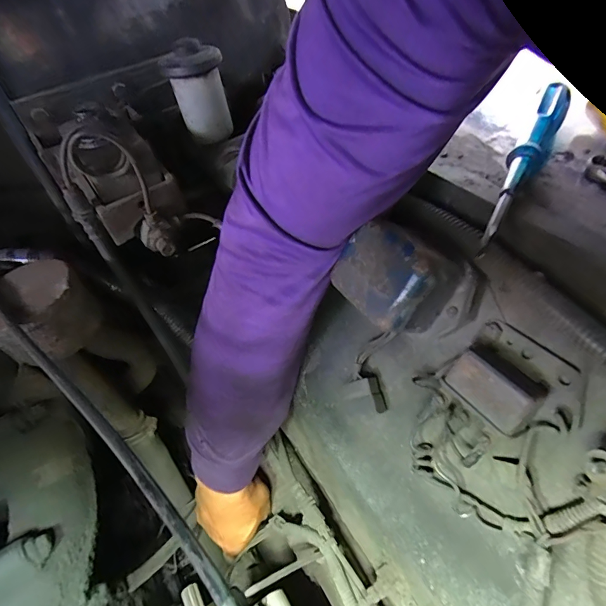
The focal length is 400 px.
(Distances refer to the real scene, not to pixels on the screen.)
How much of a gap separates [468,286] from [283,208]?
0.12 meters

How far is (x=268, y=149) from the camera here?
0.24m

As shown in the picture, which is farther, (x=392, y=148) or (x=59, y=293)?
(x=59, y=293)

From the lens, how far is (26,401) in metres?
0.36

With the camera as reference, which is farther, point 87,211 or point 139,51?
point 139,51

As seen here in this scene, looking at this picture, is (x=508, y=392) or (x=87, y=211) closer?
(x=508, y=392)

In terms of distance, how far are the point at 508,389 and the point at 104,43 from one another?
1.689 ft

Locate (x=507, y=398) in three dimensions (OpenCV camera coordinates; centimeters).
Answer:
(11.6, 5.4, 22.5)

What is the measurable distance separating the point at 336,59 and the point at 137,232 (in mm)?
248

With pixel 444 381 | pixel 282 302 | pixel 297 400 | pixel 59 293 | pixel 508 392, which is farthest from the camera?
pixel 297 400

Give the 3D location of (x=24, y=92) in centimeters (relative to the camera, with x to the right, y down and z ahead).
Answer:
(-28.6, -21.6, 40.7)

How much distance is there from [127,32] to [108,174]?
0.23 metres

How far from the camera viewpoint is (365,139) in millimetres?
207

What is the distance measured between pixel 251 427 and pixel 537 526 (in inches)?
8.79

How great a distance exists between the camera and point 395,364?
315mm

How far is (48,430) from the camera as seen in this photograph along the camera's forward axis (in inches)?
13.90

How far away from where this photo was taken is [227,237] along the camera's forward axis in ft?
0.93

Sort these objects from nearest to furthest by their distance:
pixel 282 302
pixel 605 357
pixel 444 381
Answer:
pixel 605 357, pixel 444 381, pixel 282 302

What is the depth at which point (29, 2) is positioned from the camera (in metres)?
0.37

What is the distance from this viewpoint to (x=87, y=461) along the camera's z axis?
13.80 inches

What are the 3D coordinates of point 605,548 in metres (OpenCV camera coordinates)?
(0.148, 0.120, 0.194)

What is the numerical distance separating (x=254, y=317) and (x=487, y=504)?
19.8 centimetres

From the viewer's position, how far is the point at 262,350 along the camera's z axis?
305mm
